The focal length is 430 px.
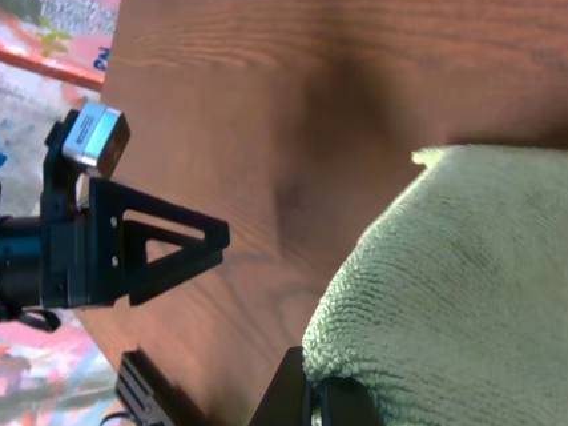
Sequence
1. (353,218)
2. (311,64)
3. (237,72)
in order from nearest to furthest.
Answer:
(353,218)
(311,64)
(237,72)

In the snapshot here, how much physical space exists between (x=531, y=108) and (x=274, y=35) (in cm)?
27.6

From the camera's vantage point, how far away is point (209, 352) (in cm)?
46.3

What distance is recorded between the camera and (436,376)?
0.276ft

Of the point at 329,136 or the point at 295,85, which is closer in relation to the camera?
the point at 329,136

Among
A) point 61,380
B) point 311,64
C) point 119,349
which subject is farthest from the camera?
point 61,380

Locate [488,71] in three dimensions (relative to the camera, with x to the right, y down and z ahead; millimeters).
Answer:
(132, -91, 270)

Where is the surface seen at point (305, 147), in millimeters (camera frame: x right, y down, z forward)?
(20, -59, 389)

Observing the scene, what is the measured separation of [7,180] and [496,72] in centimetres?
102.8

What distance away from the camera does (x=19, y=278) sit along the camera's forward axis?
24.5 centimetres

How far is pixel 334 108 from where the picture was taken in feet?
1.206

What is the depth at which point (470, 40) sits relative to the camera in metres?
0.283

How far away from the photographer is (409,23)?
32.1 cm

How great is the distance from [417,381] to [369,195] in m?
0.256

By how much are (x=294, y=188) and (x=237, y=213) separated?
0.087m

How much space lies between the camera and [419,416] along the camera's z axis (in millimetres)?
80

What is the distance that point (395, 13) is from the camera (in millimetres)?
331

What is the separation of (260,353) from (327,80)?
255mm

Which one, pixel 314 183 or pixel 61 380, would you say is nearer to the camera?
pixel 314 183

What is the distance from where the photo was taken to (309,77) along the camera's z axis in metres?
0.395

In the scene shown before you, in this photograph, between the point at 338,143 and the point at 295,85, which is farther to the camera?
the point at 295,85

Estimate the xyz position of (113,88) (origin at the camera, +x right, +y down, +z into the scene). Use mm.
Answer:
(-294, -216, 766)

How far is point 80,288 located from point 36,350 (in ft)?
3.561
